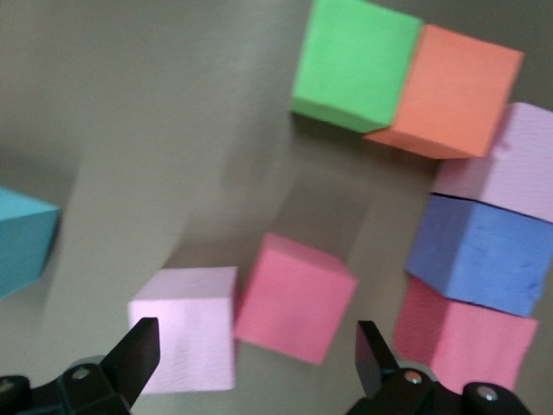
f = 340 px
What distance separates the green block at 355,62 from the camera in inches?
Roughly 7.3 inches.
Let me know the depth of the point at 359,218. Answer in inches.
Roughly 10.2 inches.
how far is it the point at 383,121 to the point at 359,218
Answer in inches.
Roughly 3.5 inches.
Depth check: which is nearer the camera, the point at 383,121 or the point at 227,198?
The point at 383,121.
depth of the point at 59,46
Answer in inches.
Roughly 9.3 inches.
Report the depth value at the point at 34,57. Answer in inches.
Roughly 9.3 inches.
What's the depth of the point at 105,173 in this frame in inches?
Roughly 9.8 inches.
